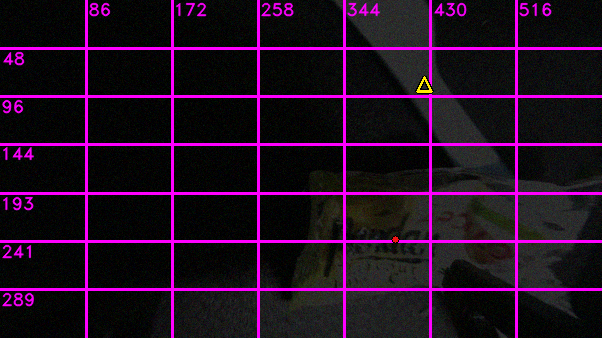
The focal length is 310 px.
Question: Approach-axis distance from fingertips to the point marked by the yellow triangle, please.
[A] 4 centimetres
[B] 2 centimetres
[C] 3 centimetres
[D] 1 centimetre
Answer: A

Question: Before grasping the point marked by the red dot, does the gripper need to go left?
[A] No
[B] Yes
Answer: A

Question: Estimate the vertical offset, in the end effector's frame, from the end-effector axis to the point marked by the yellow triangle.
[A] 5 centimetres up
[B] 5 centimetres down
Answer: A

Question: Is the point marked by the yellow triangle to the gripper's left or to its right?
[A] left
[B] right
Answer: B

